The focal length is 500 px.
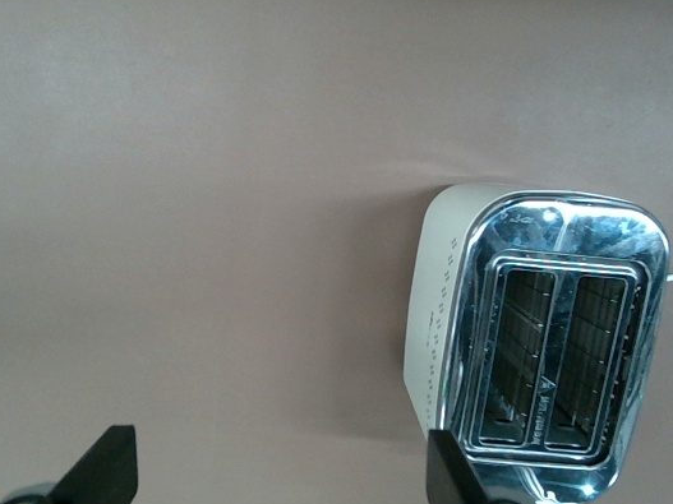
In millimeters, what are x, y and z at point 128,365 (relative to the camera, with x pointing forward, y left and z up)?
(551, 237, -130)

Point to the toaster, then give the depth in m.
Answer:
(539, 341), 0.373 m

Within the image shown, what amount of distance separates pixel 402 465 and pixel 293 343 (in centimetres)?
19.9

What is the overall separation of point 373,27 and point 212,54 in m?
0.16

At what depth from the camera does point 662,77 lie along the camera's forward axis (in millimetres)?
514

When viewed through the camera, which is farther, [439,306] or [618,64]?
[618,64]

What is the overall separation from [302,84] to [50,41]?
10.16 inches

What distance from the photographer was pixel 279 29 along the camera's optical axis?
494 mm

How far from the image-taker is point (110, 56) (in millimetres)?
493

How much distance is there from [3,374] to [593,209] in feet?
2.04

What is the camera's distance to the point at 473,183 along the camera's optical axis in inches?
20.14

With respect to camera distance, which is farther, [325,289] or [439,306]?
[325,289]

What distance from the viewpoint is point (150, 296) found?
0.54m

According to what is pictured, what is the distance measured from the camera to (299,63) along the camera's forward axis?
500 mm

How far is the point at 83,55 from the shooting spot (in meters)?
0.49

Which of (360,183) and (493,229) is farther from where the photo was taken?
(360,183)

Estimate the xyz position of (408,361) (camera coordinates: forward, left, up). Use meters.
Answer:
(0.518, -0.074, -0.115)

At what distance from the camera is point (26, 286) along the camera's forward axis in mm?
531
